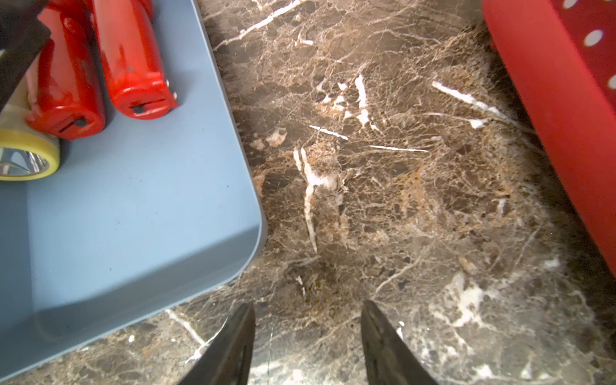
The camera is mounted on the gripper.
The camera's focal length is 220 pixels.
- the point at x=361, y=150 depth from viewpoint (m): 0.156
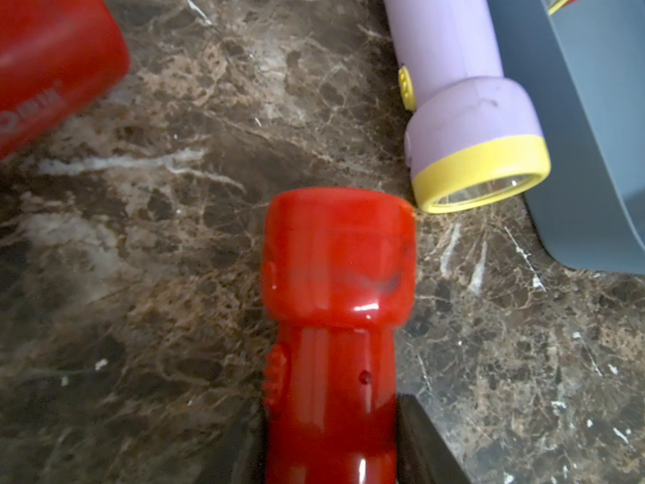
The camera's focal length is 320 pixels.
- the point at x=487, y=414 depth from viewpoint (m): 0.134
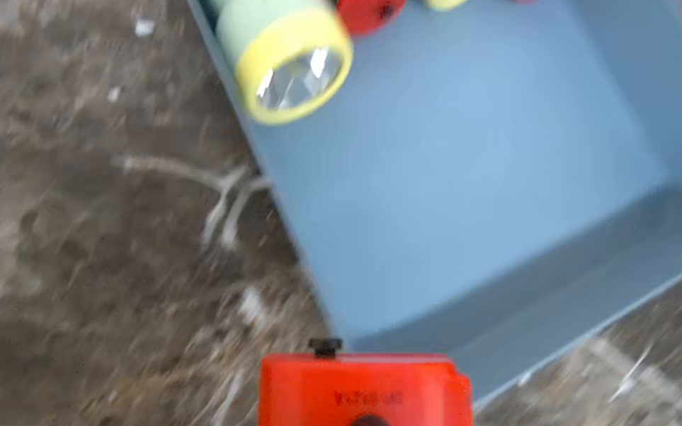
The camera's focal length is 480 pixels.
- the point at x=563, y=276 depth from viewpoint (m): 0.206
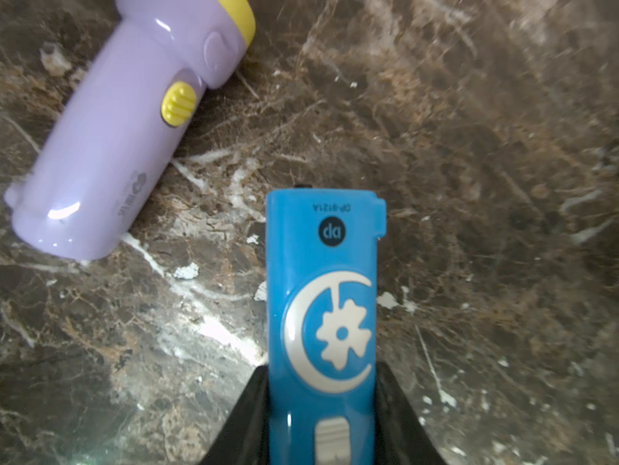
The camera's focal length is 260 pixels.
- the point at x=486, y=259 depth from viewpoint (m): 0.132
